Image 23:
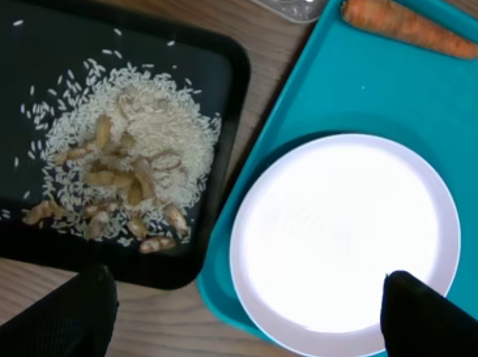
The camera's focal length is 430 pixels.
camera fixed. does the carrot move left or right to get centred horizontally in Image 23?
left
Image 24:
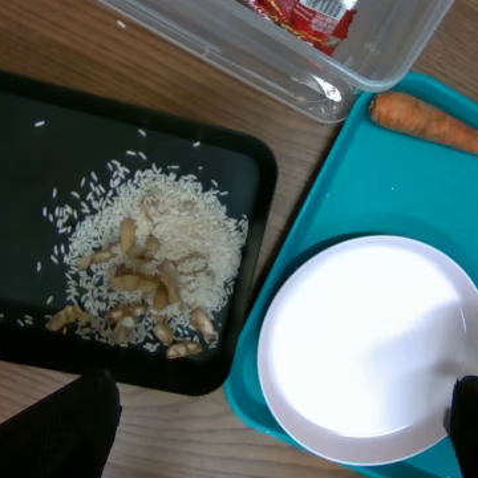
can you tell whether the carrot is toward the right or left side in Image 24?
right
